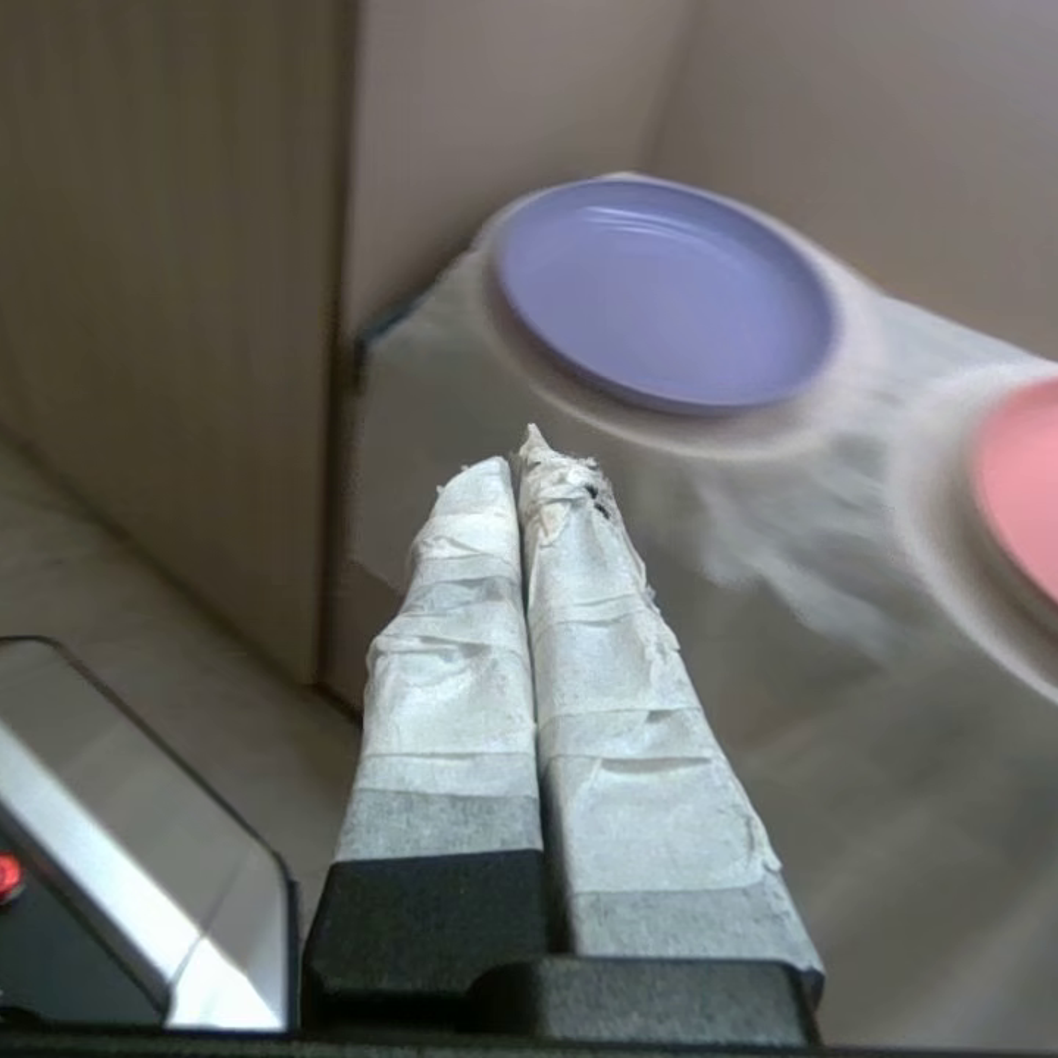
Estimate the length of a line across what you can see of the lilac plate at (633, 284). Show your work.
Physical size ≈ 19.9 cm
Opposite edges: (500, 233), (828, 359)
Size in pixels = sqrt((828 - 500)^2 + (359 - 233)^2) = 351 px
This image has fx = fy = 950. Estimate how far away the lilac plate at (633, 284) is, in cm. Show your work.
Distance = focal length * physical size / size in pixels = 950 * 19.9 / 351 = 53.9 cm
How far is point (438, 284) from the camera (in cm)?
55.3
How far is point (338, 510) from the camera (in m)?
0.666
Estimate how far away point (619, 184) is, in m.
0.601
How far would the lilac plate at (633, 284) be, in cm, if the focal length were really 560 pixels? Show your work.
Distance = focal length * physical size / size in pixels = 560 * 19.9 / 351 = 31.7 cm
